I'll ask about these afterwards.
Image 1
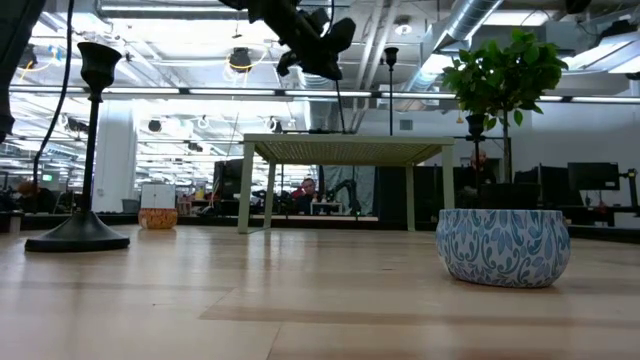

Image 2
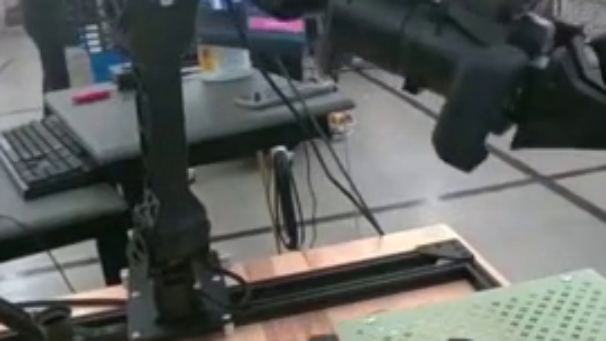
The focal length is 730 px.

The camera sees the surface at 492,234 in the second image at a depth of 3.01 meters.
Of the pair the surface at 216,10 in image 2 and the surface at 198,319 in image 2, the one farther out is the surface at 216,10 in image 2.
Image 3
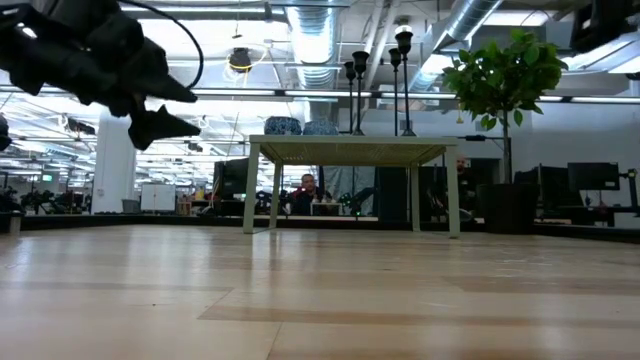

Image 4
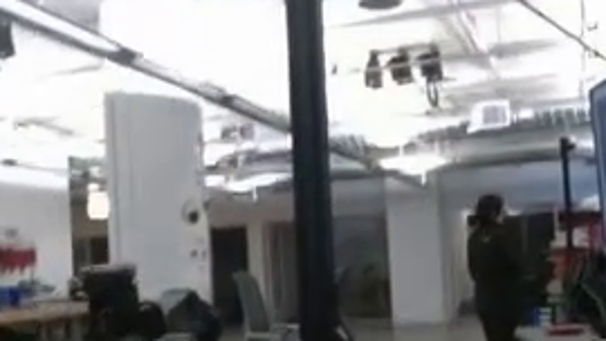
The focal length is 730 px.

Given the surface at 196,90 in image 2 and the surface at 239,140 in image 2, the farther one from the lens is the surface at 196,90 in image 2.
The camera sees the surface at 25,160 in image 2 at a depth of 1.30 meters.
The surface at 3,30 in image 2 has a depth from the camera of 6.44 meters.
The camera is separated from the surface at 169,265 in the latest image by 4.29 meters.
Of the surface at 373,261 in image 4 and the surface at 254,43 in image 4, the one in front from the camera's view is the surface at 254,43 in image 4.
